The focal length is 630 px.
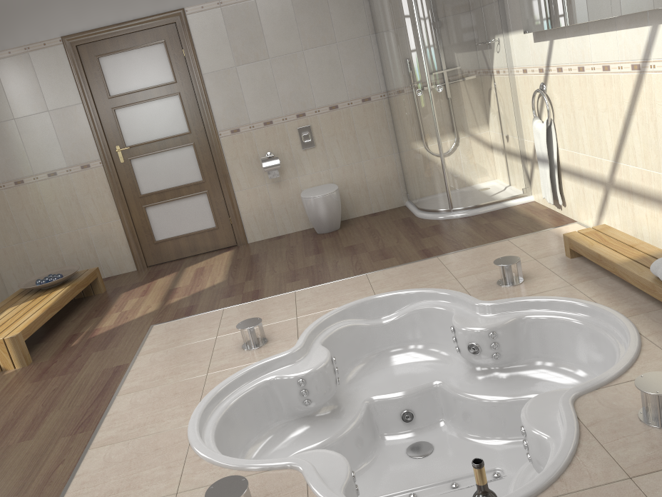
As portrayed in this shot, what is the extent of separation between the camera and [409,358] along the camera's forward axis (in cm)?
380

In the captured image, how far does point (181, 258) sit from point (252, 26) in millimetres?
2198

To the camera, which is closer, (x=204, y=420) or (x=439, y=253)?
(x=204, y=420)

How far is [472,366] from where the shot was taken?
11.4ft

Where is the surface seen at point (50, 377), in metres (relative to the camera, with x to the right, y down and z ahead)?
(-1.69, 0.78, 3.83)

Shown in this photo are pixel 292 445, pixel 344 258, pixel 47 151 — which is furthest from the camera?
pixel 47 151

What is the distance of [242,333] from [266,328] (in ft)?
0.69

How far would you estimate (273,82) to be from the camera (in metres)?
5.60

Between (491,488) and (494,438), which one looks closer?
(491,488)

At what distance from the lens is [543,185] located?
4661mm

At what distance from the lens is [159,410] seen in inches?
121

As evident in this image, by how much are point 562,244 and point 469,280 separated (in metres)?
0.72

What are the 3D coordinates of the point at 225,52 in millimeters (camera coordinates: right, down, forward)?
(-916, -1704, 5502)

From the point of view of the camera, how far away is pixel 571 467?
2.03m

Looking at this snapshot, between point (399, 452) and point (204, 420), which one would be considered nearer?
point (204, 420)

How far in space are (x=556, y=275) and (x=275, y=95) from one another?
3119 millimetres

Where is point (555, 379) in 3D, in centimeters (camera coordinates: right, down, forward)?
(115, 67, 324)

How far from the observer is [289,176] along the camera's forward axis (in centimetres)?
582

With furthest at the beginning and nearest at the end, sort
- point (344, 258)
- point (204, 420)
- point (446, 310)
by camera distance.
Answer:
point (344, 258), point (446, 310), point (204, 420)

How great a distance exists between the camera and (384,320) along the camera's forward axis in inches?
151

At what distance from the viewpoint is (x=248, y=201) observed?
5852mm

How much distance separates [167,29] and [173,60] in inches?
10.0

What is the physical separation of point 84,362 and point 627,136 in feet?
11.3
